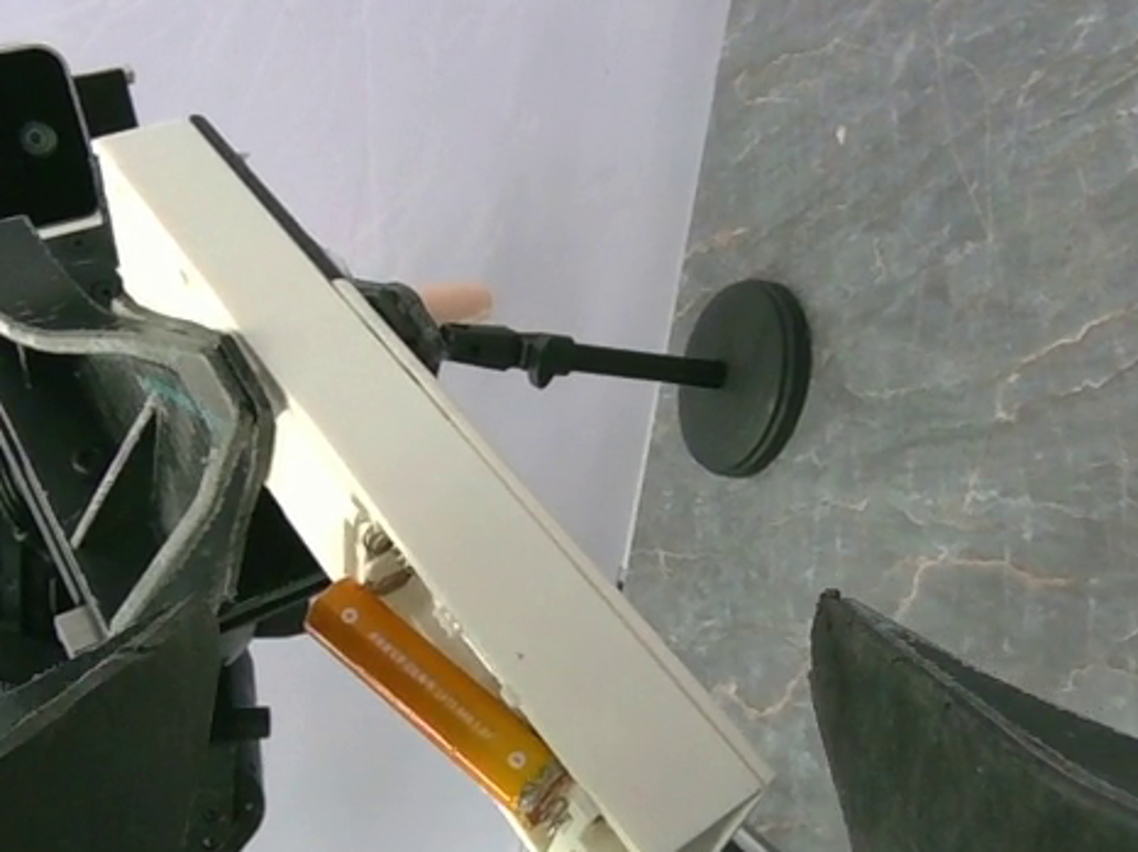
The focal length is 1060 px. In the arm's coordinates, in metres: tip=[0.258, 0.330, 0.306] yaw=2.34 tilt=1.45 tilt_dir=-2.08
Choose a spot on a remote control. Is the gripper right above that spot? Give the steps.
Remote control: pixel (467, 501)
Where the gripper would land: (510, 622)
Error right in the image ≈ 0.010 m (as if seen from straight overhead; perspective puts the point's pixel left of the landing spot)
Error up in the image ≈ 0.014 m
Image right, in the arm's axes = (cos(yaw), sin(yaw)) = (cos(2.34), sin(2.34)) = (-0.696, 0.718)
Image up, in the arm's axes = (-sin(yaw), cos(yaw)) = (-0.718, -0.696)
Move = error right × image right + error up × image up = 0.010 × (-0.696, 0.718) + 0.014 × (-0.718, -0.696) = (-0.017, -0.003) m
Target = tip + move = (0.258, 0.330) + (-0.017, -0.003) = (0.241, 0.327) m
Distance to move = √((-0.017)² + (-0.003)²) = 0.017 m
Lined up (within 0.02 m)? 0.017 < 0.02, so yes
